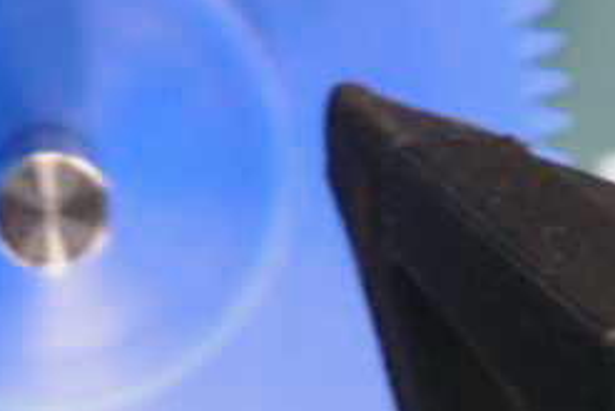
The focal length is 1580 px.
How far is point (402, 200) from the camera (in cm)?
14.2
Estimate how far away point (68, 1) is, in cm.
17.6
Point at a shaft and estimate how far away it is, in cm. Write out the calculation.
Pixel: (56, 207)
Edges: (52, 143), (52, 277)
Apparent size = 277 - 143 = 134 px
Real size: about 1.4 cm
Distance = focal length * real size / apparent size = 1580 * 1.4 / 134 = 16.5 cm
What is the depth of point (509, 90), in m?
0.189
